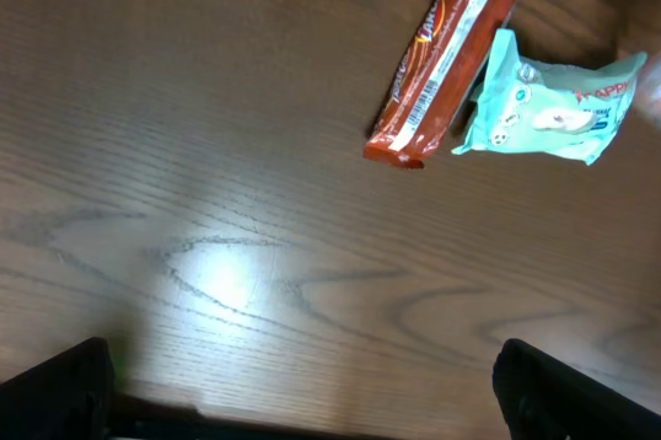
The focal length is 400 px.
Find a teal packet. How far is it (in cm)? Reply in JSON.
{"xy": [547, 107], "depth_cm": 25.9}
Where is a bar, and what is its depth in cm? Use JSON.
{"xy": [436, 78], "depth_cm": 26.3}
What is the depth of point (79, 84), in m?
0.262
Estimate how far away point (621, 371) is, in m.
0.428
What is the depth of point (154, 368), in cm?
36.0
